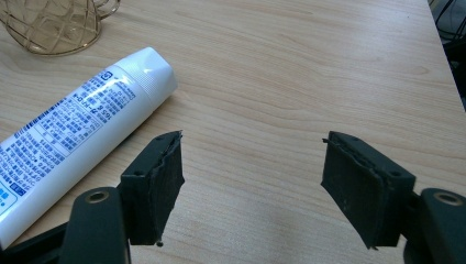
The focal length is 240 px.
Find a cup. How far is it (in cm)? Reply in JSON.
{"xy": [54, 26], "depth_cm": 19.1}
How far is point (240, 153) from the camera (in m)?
0.157
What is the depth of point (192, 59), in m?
0.211
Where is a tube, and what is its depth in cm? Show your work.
Pixel: (51, 153)
Edge pixels: (45, 111), (94, 165)
Size in pixels = √((94 − 45)² + (165 − 111)²) = 73 px
Real size ≈ 3.9 cm
Distance = focal length × real size ÷ size in pixels = 240 × 3.9 ÷ 73 = 12.8 cm
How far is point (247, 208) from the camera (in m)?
0.135
